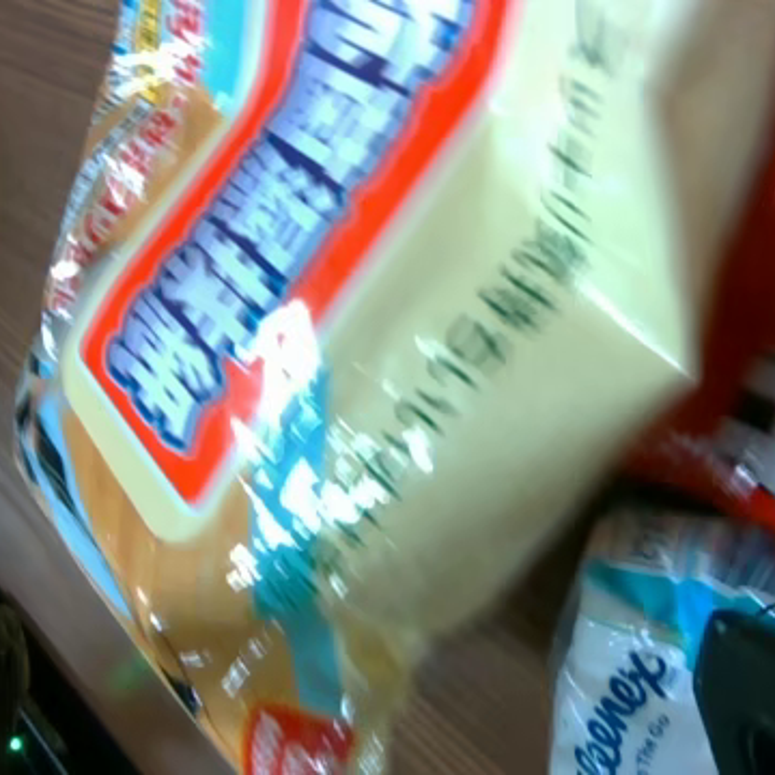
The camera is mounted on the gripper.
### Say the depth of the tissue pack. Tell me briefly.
The depth of the tissue pack is 10.2cm.

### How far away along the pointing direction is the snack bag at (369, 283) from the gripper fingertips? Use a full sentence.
The forward distance from the fingertips along the approach axis to the snack bag is 1.5cm.

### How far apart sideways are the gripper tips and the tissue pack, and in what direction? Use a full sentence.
The lateral move that lines the hand up with the tissue pack is 4.1cm to the right.

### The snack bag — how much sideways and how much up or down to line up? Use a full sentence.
The horizontal and vertical correction to target the snack bag is 0.1cm to the right and 4.6cm up.

